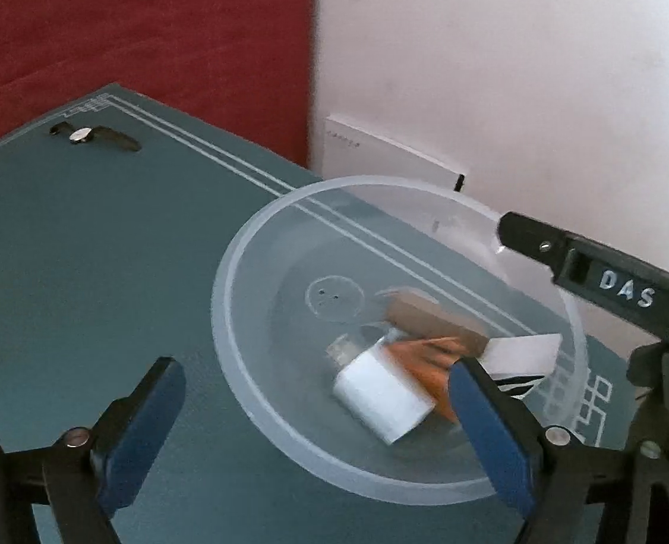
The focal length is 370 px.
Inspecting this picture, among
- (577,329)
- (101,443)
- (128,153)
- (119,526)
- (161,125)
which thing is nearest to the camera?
(101,443)

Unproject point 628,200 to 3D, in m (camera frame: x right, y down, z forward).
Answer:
(0.583, -0.133, 0.543)

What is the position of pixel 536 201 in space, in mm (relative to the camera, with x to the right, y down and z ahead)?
(435, -146, 693)

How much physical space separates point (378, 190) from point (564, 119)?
1.786 feet

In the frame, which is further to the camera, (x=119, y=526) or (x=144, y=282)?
(x=144, y=282)

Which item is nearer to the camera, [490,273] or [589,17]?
[490,273]

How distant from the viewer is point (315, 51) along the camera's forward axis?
0.825m

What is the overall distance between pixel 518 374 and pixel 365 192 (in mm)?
170

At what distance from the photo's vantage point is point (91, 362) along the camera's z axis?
17.6cm

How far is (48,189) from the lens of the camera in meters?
0.279

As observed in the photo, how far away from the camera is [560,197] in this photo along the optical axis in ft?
2.128

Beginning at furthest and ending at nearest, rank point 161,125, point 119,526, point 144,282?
point 161,125 > point 144,282 > point 119,526

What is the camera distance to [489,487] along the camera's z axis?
0.411 ft

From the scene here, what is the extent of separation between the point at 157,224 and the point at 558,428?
283 millimetres

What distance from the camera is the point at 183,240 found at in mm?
254

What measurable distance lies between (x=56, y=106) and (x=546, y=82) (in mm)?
856

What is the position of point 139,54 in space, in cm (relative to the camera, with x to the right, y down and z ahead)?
(-33.0, -36.9, 48.2)

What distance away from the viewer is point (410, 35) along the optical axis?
660mm

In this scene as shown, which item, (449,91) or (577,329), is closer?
(577,329)

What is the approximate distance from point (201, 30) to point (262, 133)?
1.062 ft

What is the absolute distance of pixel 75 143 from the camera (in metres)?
0.339

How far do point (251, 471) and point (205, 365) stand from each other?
0.214ft

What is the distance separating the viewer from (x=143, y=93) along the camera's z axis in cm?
53.1
